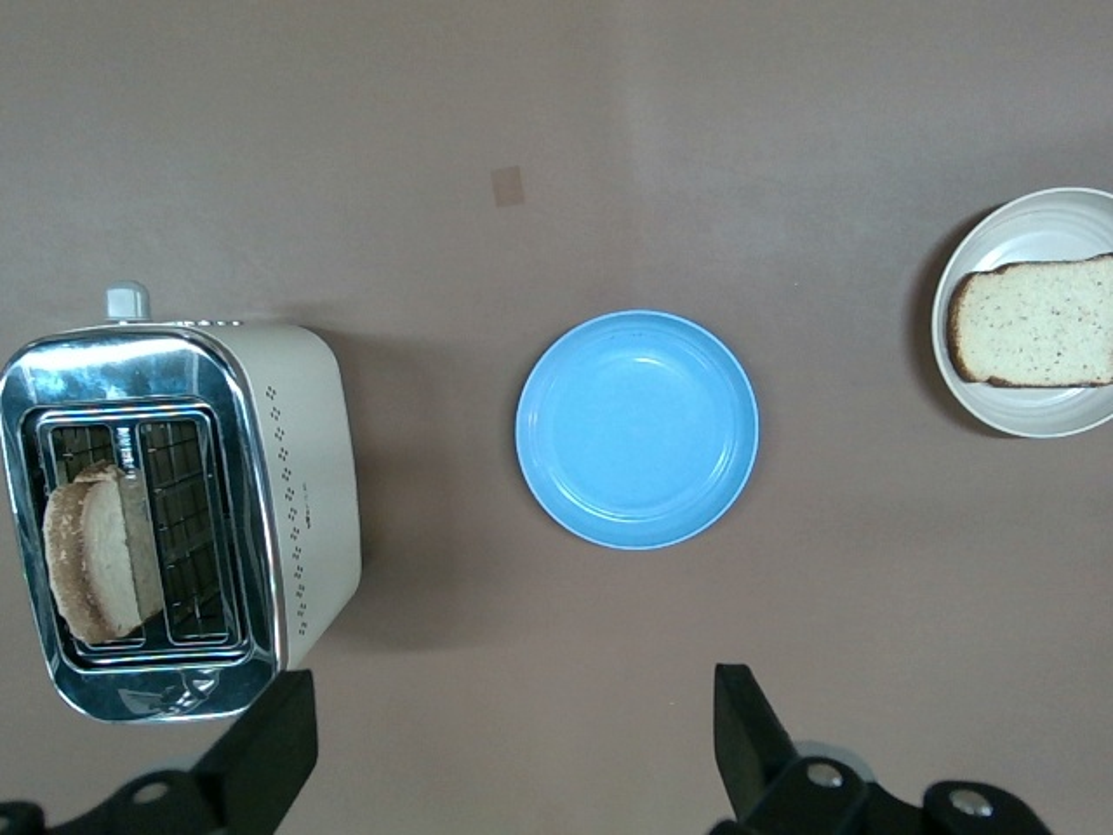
(1) If this photo were mirrored left-to-right, would the toaster located at (x=221, y=416) then appear to the left of the bread slice located at (x=1030, y=322)?
Solution: No.
(2) Imagine arms parked at each side of the frame. Which arm, right or left, would need to stretch more to reach the toaster located at (x=221, y=416)?
Solution: Right.
(3) For the bread slice located at (x=1030, y=322) to be kept by the crop, which half of the frame should be trimmed off, right or left?
Solution: Left.
